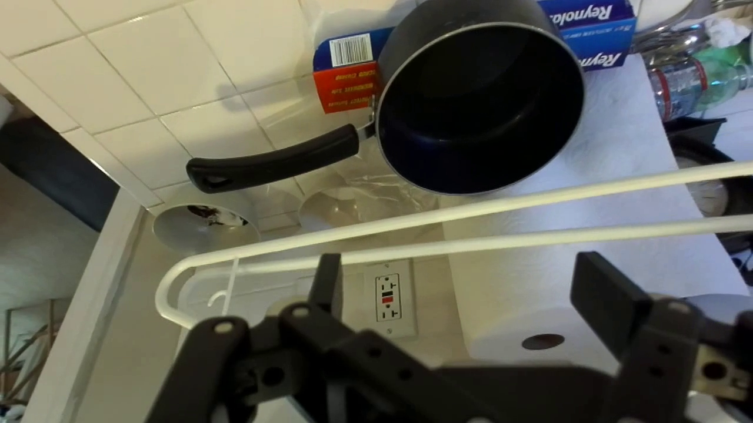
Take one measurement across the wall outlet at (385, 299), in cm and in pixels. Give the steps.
Actual span ≈ 6.7 cm
Edge pixels: (366, 302), (413, 297)
Span in pixels = sqrt((413 - 366)^2 + (302 - 297)^2) = 47 px
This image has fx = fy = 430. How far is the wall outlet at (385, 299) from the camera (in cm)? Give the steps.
Depth = focal length * actual span / span in pixels = 430 * 6.7 / 47 = 61.3 cm
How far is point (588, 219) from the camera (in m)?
0.435
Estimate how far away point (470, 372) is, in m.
0.096
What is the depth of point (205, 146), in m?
0.579
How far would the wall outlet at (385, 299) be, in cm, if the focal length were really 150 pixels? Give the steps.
Depth = focal length * actual span / span in pixels = 150 * 6.7 / 47 = 21.4 cm
